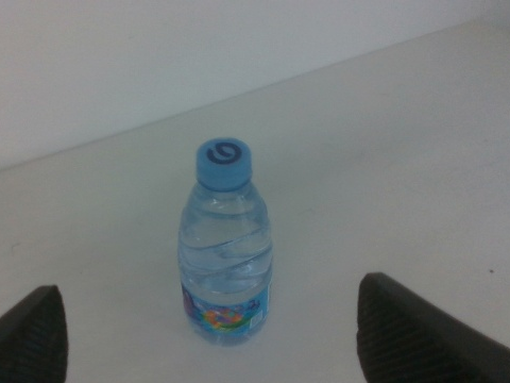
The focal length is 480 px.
**Question:** What is the depth value of the blue cap?
A: 6.0 centimetres B: 27.5 centimetres C: 12.9 centimetres D: 2.8 centimetres
**Answer:** B

**Question:** Looking at the picture, what's the actual width of the blue cap?
A: 6.3 centimetres B: 3.1 centimetres C: 12.8 centimetres
**Answer:** B

**Question:** Would a 4 centimetres slot accommodate the bottle widthwise?
A: Yes B: No
**Answer:** B

